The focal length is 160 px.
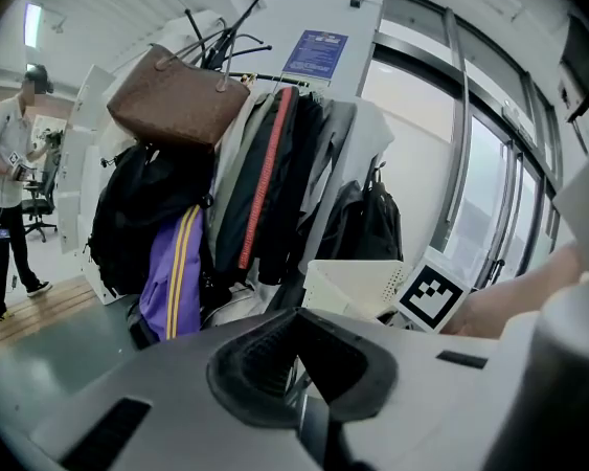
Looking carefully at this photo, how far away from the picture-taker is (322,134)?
1.546 feet

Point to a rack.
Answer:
(225, 47)

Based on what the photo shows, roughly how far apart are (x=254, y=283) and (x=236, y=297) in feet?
0.38

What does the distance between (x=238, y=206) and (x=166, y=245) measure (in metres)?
0.25

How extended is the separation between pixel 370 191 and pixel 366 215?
9.6 cm

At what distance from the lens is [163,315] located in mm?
398

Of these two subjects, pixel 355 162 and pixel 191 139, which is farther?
pixel 355 162

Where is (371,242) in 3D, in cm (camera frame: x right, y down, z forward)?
(24.2, 2.2, 46.5)

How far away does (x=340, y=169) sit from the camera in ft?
1.47

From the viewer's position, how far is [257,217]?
0.46m

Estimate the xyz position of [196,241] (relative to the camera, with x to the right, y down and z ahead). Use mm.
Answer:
(-302, 19, 438)

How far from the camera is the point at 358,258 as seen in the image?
0.48 metres

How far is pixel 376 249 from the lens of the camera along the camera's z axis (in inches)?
18.09

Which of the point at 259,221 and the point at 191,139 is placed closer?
the point at 191,139

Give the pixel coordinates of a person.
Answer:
[3, 198]

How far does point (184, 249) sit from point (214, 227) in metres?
0.12

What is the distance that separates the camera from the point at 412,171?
94.6 centimetres

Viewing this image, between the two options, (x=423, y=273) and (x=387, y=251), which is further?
(x=387, y=251)

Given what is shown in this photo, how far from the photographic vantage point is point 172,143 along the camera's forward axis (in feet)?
0.93
